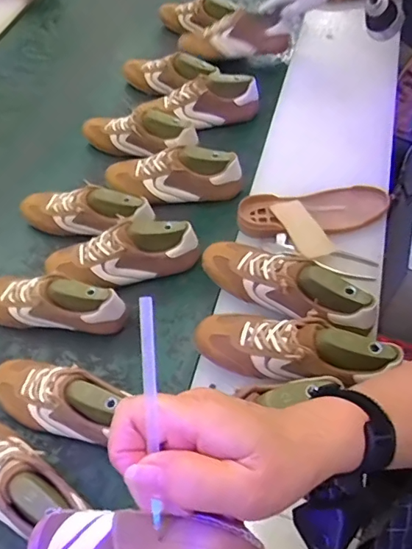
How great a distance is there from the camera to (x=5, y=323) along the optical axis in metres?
0.826

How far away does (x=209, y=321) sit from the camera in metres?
0.691

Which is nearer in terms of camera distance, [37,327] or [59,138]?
[37,327]

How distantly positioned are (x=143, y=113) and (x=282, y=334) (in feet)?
2.043

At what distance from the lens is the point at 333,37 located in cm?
124.2

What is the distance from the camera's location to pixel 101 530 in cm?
28.2

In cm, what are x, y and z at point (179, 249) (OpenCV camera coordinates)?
(-4.7, -4.3, 83.7)

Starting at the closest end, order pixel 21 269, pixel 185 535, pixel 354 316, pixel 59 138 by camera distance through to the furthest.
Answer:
pixel 185 535, pixel 354 316, pixel 21 269, pixel 59 138

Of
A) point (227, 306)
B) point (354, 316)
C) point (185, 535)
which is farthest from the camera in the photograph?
point (227, 306)

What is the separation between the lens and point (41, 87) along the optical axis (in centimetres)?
129.1

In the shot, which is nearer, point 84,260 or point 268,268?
point 268,268

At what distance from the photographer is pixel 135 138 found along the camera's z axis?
1026 mm

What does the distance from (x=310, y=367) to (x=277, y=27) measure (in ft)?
3.177

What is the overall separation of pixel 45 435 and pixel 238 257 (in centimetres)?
39.8

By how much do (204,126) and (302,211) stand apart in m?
0.422

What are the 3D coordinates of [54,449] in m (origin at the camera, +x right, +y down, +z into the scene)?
(-0.226, 0.261, 0.704)

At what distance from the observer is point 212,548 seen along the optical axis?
0.226 meters

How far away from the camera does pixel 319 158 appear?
5.134 feet

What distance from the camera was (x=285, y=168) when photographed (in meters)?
1.643

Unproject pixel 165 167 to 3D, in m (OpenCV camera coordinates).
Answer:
(-0.078, -0.207, 0.928)

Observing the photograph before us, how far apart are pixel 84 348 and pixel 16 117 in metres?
0.744

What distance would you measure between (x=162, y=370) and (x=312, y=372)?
0.824ft

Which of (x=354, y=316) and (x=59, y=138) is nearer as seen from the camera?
(x=354, y=316)
